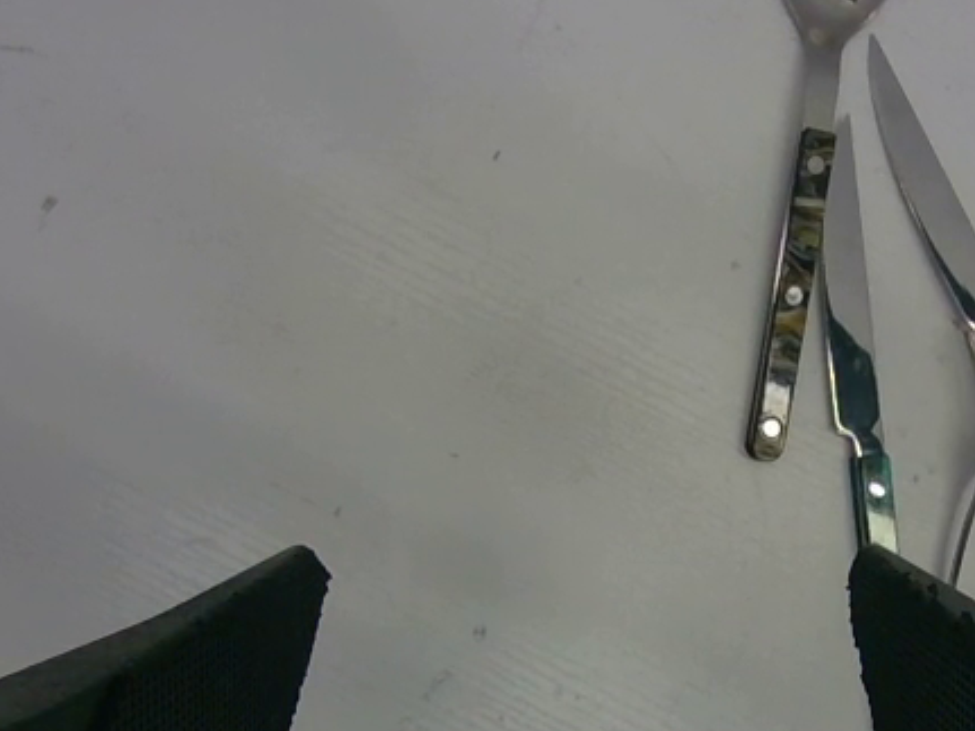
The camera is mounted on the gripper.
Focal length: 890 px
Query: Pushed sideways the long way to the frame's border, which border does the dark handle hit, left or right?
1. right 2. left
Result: 2. left
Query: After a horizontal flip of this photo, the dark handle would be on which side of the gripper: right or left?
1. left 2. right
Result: 1. left
